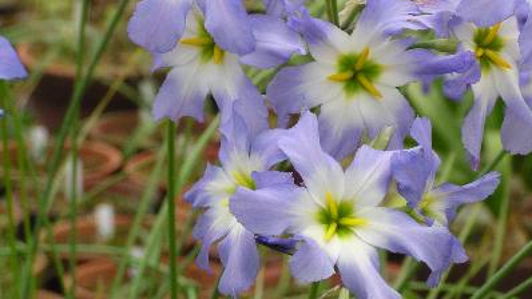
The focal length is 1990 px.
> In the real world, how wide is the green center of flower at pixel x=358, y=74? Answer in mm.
Roughly 15 mm.
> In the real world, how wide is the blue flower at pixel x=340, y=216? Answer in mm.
Roughly 57 mm.
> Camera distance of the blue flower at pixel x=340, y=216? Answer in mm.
Roughly 559 mm.
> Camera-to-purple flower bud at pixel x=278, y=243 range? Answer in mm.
Roughly 568 mm.
